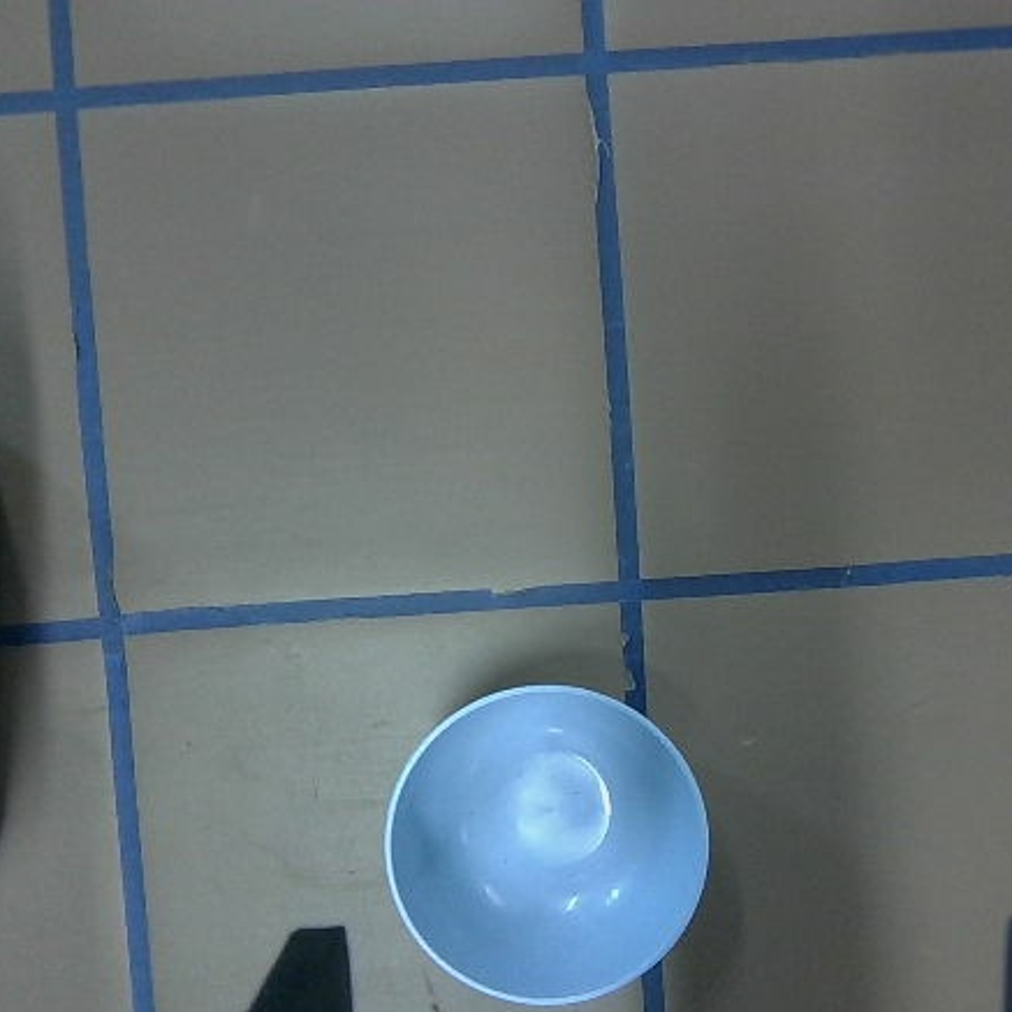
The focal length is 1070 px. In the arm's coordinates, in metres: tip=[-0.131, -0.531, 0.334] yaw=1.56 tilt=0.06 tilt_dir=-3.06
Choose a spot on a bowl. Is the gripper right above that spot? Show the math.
Bowl: pixel (547, 832)
Spot straight below the gripper: (618, 646)
Gap right in the image ≈ -0.034 m
Gap up in the image ≈ -0.088 m
Image right, in the arm's axes = (cos(yaw), sin(yaw)) = (cos(1.56), sin(1.56)) = (0.011, 1.000)
Image up, in the arm's axes = (-sin(yaw), cos(yaw)) = (-1.000, 0.011)
Move = gap right × image right + gap up × image up = -0.034 × (0.011, 1.000) + (-0.088) × (-1.000, 0.011) = (0.088, -0.035) m
New position = tip + move = (-0.131, -0.531) + (0.088, -0.035) = (-0.043, -0.566) m
Length of the move = √(0.088² + (-0.035)²) = 0.095 m
Lined up (within 0.02 m)? 0.095 ≥ 0.02, so no
